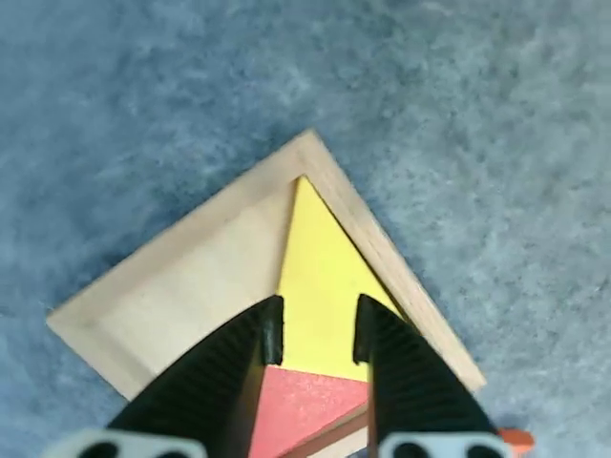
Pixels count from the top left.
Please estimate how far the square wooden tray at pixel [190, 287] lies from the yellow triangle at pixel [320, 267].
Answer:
approximately 48 mm
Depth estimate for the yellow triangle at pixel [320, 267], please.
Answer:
approximately 152 mm
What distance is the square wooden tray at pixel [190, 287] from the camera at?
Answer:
approximately 157 mm
